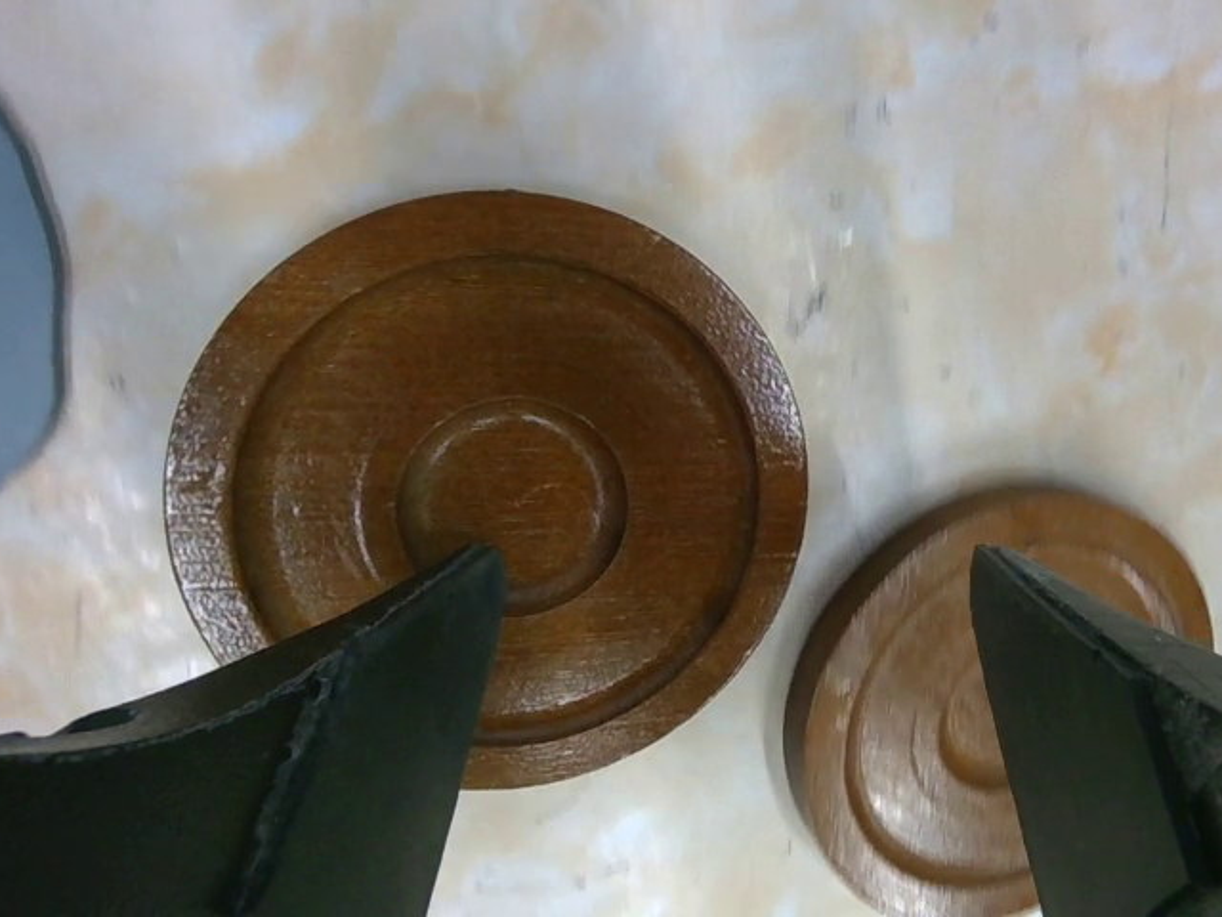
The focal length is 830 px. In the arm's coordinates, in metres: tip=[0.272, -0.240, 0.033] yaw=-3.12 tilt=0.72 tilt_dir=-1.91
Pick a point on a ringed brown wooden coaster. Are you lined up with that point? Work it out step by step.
Ringed brown wooden coaster: at (489, 377)
Where the gripper would land if it went straight down: (714, 547)
Error right in the picture ≈ -0.039 m
Error up in the picture ≈ 0.034 m
Picture right, in the arm's axes = (cos(yaw), sin(yaw)) = (cos(-3.12), sin(-3.12)) = (-1.000, -0.022)
Picture up, in the arm's axes = (-sin(yaw), cos(yaw)) = (0.022, -1.000)
Move = error right × picture right + error up × picture up = -0.039 × (-1.000, -0.022) + 0.034 × (0.022, -1.000) = (0.040, -0.033) m
New position = tip + move = (0.272, -0.240) + (0.040, -0.033) = (0.312, -0.273) m
Distance to move = √(0.040² + (-0.033)²) = 0.052 m
Lined up (within 0.02 m)? 0.052 ≥ 0.02, so no
